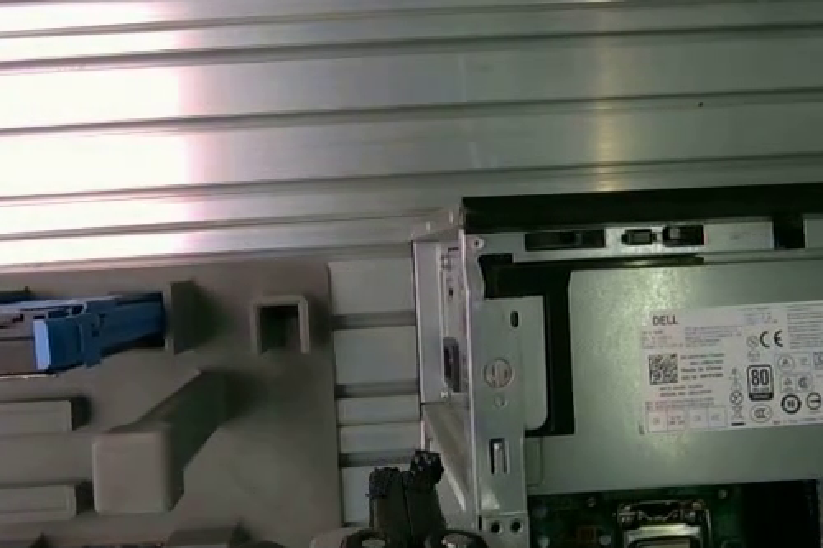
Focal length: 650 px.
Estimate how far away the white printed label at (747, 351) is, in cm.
22.2
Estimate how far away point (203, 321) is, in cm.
36.9
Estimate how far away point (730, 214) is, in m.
0.213
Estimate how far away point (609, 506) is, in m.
0.357
